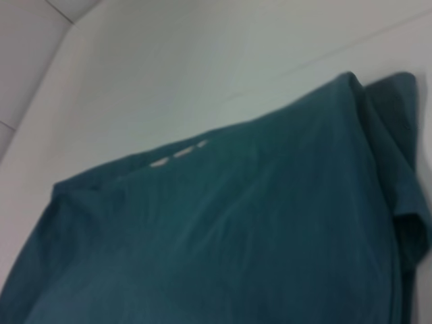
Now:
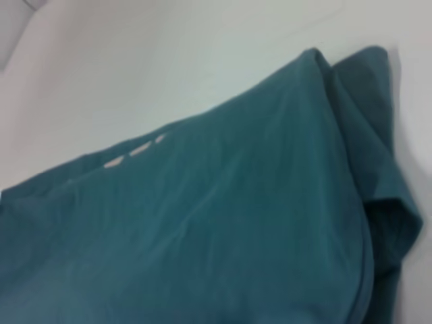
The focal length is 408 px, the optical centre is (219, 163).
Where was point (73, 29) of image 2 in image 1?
[111, 43]
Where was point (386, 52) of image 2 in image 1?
[414, 78]
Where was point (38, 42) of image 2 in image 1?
[77, 55]
